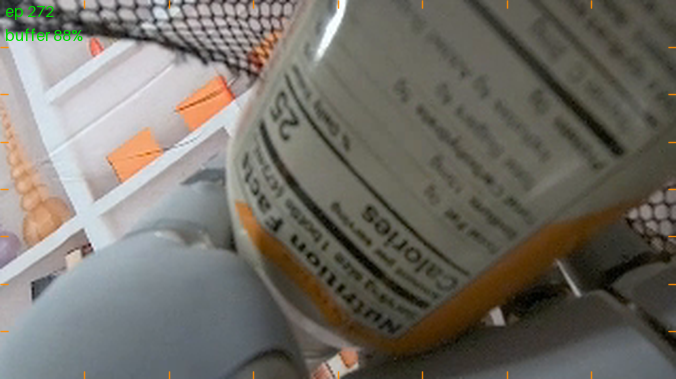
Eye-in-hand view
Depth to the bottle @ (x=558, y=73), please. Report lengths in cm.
5.3 centimetres
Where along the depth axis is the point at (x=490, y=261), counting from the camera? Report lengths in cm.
6.8 centimetres
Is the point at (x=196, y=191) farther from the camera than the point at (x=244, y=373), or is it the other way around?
the point at (x=196, y=191)
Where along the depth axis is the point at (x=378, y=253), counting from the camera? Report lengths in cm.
7.1 centimetres
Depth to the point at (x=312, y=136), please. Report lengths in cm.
6.9 centimetres
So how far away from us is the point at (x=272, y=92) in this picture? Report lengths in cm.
7.4 centimetres
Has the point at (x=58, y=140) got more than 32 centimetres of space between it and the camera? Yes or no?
yes
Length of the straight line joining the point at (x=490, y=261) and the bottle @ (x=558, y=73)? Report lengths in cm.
2.7 centimetres
